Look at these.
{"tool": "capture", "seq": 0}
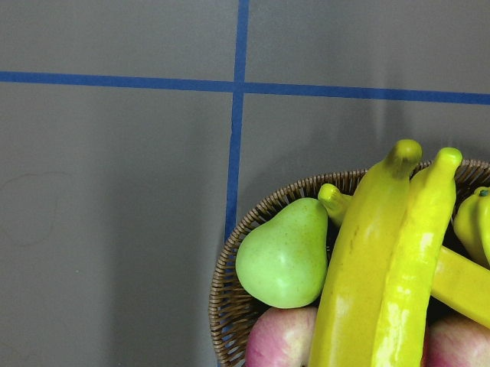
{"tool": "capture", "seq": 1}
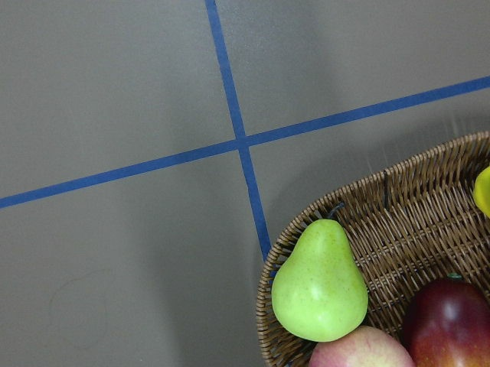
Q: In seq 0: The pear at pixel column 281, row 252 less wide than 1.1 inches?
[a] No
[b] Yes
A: a
